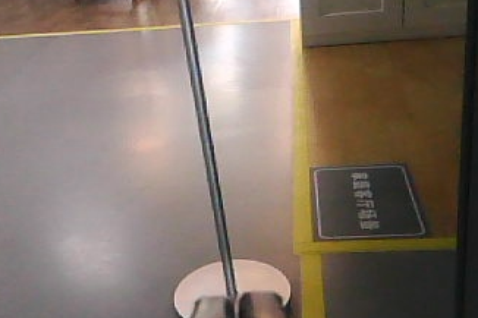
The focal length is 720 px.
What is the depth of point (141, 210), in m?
2.18
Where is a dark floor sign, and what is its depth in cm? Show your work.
Pixel: (367, 202)
Edges: (314, 203), (417, 200)
Span in the image = √((417 - 314)² + (203 - 200)²) = 103 px
True span ≈ 29.0 cm
Distance = focal length × true span / span in the image = 720 × 29.0 / 103 = 202.7 cm
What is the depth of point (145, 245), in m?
1.99
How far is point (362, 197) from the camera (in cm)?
210.9
